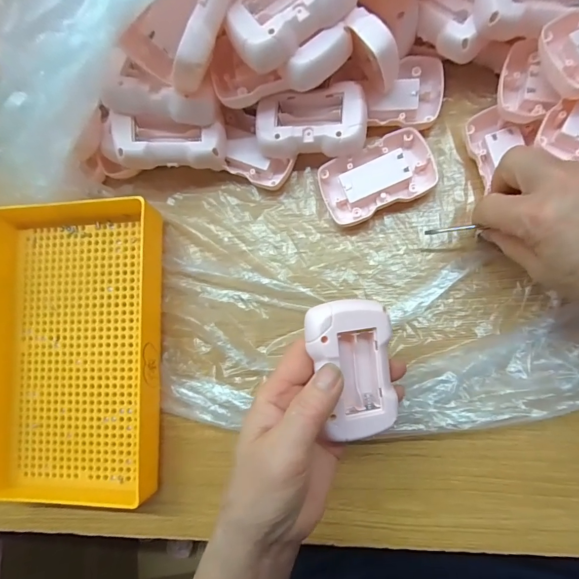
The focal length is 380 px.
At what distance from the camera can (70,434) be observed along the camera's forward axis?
335mm

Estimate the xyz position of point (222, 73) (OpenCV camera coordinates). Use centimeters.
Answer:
(-5.0, -16.3, 32.0)

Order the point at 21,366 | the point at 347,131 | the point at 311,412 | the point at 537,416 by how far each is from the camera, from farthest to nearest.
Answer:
the point at 21,366 > the point at 347,131 > the point at 537,416 > the point at 311,412

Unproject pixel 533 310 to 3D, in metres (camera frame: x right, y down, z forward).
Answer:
(0.186, 0.018, 0.283)

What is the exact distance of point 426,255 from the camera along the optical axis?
31.0cm

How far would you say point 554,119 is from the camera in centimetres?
27.1

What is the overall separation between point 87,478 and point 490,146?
425 millimetres

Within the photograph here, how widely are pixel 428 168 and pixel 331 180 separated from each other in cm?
7.7

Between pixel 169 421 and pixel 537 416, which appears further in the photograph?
pixel 169 421

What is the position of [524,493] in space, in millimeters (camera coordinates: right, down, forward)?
(178, 155, 264)

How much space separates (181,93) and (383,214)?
0.178m

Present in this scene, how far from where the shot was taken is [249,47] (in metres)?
0.274

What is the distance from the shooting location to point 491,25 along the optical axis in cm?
27.3

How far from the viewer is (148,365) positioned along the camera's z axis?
1.012 feet

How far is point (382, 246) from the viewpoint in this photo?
0.317 metres

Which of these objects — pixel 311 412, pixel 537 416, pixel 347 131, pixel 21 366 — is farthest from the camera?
pixel 21 366

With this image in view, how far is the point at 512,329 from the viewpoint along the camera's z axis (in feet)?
0.928

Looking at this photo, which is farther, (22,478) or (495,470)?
(22,478)

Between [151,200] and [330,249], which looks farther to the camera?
[151,200]

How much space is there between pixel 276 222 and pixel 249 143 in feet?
0.238

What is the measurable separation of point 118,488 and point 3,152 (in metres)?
0.277

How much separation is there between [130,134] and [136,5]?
0.084 meters

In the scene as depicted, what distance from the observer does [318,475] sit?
0.227 meters
